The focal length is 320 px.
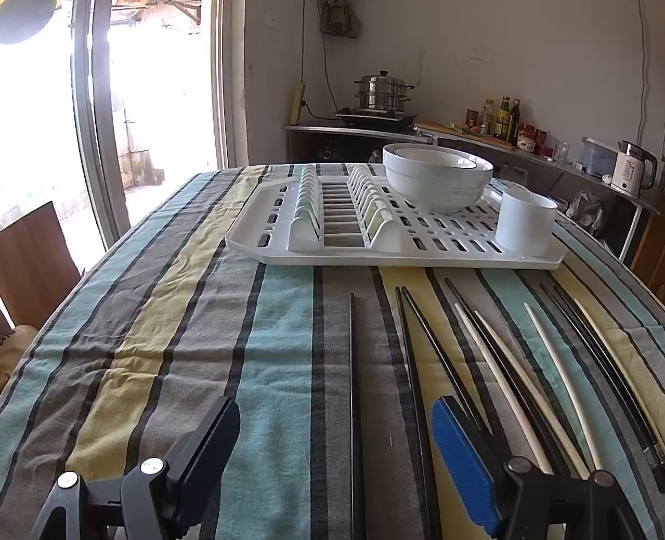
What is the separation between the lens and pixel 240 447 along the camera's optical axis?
0.463 ft

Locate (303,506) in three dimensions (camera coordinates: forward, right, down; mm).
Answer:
(115, -14, 106)

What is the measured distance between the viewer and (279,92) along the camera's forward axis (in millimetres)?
1394

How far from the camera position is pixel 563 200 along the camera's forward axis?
1.380m

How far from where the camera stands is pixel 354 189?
1.542ft

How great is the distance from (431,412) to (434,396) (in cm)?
1.2

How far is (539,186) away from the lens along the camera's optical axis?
1.453 m

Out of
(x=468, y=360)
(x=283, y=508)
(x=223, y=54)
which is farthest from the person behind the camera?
(x=223, y=54)

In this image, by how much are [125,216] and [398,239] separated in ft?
3.637

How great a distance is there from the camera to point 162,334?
21.2 centimetres

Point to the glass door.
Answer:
(18,134)

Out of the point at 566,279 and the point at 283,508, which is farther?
the point at 566,279

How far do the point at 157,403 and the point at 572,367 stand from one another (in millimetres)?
293

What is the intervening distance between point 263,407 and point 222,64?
148.4 cm

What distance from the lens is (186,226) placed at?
38.5 centimetres

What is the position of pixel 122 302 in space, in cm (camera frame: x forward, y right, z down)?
(24.6, -19.2, 2.3)

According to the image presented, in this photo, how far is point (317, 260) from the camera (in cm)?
27.7

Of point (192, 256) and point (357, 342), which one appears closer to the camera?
point (357, 342)
